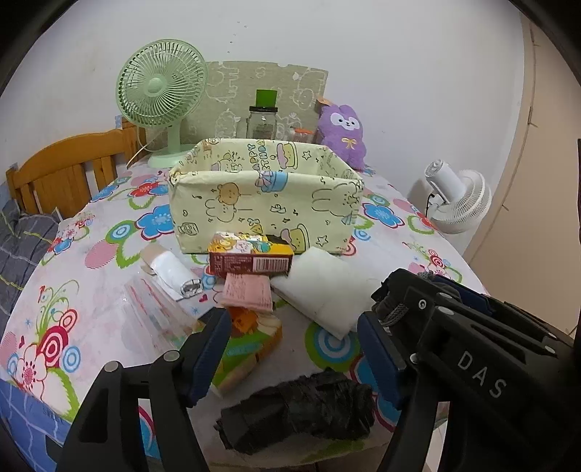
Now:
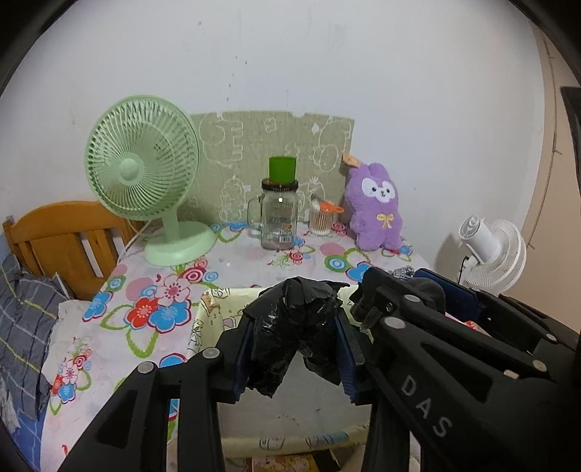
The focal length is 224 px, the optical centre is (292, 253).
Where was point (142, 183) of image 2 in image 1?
[163, 95]
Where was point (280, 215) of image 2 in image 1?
[261, 130]
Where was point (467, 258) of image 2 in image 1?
[432, 195]
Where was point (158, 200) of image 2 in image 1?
[172, 109]
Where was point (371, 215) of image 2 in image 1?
[337, 138]
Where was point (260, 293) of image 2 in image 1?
[241, 140]
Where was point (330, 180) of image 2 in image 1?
[306, 116]
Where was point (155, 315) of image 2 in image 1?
[155, 189]
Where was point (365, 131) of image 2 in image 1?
[338, 80]
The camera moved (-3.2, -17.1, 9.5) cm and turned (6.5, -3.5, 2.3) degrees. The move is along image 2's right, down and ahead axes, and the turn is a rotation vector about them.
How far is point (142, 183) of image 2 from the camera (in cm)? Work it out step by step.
In image 1: (163, 95)
Lens distortion: too large to triangulate
Estimated depth ≈ 27.4 cm
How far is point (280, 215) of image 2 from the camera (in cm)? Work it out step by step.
In image 1: (261, 130)
Lens distortion: too large to triangulate
Estimated depth ≈ 43.2 cm
